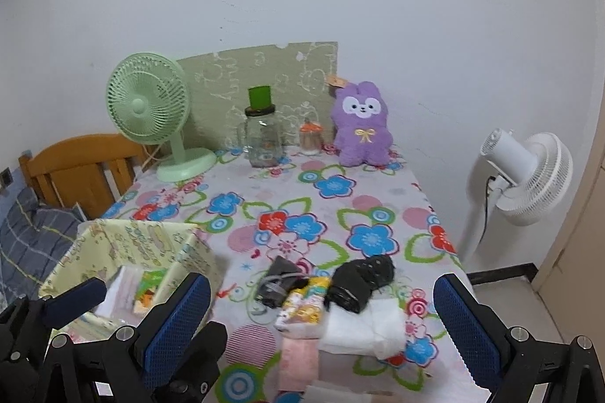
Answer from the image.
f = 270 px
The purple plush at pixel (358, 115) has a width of 12 cm.
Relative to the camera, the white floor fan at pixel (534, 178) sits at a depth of 54 cm.
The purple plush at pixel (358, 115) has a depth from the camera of 59 cm.
